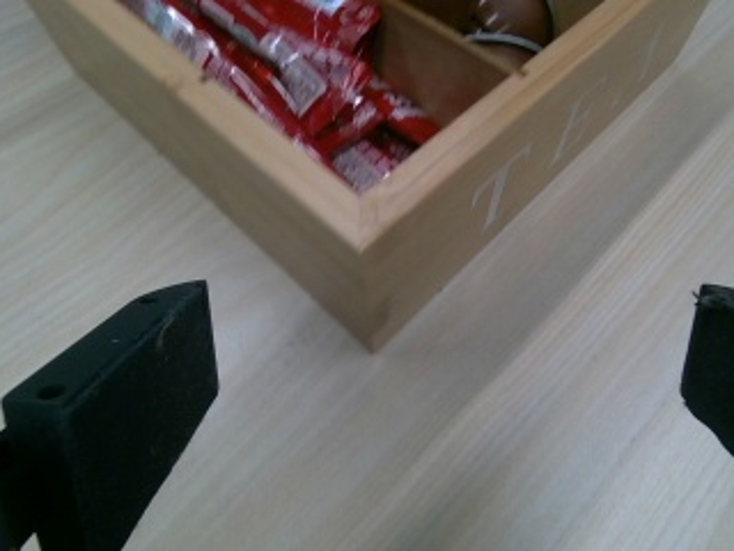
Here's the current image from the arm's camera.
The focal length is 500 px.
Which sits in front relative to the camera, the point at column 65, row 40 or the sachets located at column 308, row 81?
The sachets located at column 308, row 81 is closer.
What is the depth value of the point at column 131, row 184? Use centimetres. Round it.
Somewhere near 24 centimetres.
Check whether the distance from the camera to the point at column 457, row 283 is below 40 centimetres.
yep
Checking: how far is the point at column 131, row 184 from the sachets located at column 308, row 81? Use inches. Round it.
Looks like 5 inches.
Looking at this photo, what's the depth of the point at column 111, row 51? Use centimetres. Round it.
It's 19 centimetres away.
